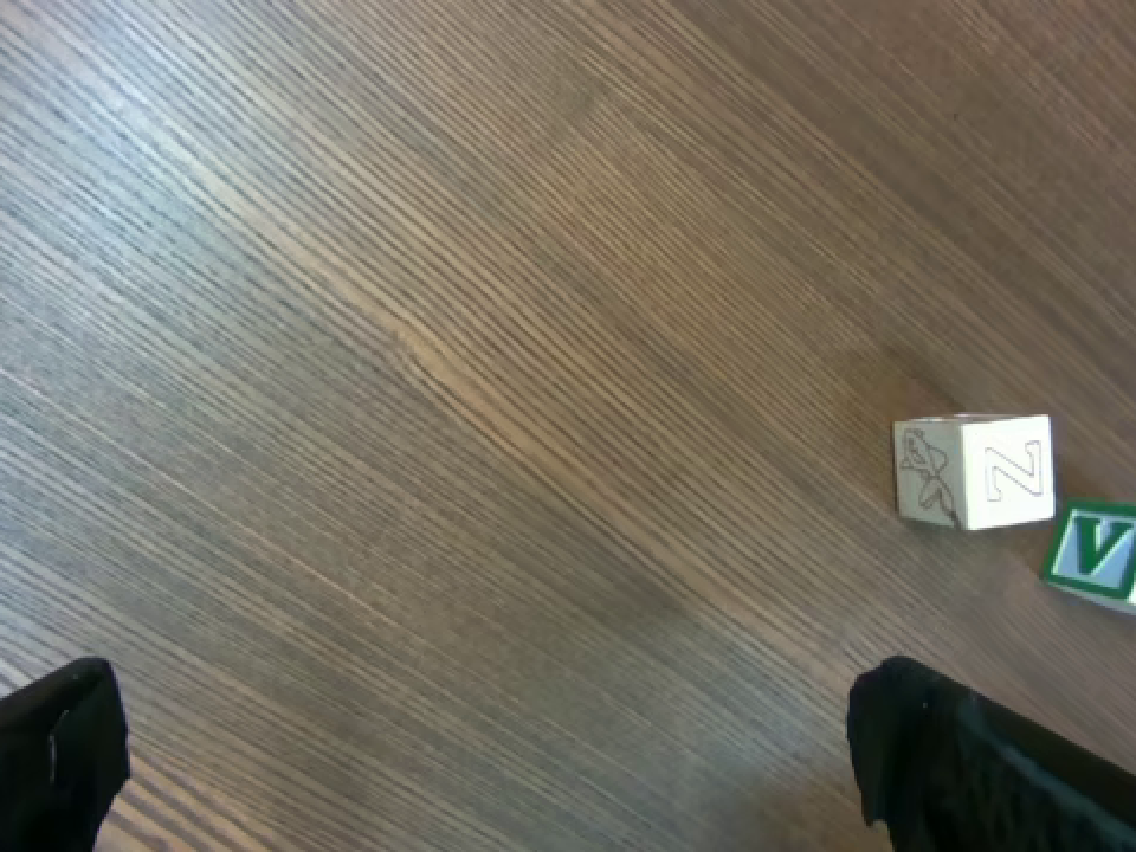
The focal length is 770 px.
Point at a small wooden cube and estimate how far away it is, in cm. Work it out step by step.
Pixel: (976, 483)
Edge pixels: (975, 415), (975, 528)
Size in pixels = 528 − 415 = 113 px
Actual size ≈ 3.2 cm
Distance from the camera = focal length × actual size ÷ size in pixels = 770 × 3.2 ÷ 113 = 21.8 cm
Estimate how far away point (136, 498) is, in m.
0.198
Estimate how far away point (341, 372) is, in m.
0.207
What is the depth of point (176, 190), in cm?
19.8
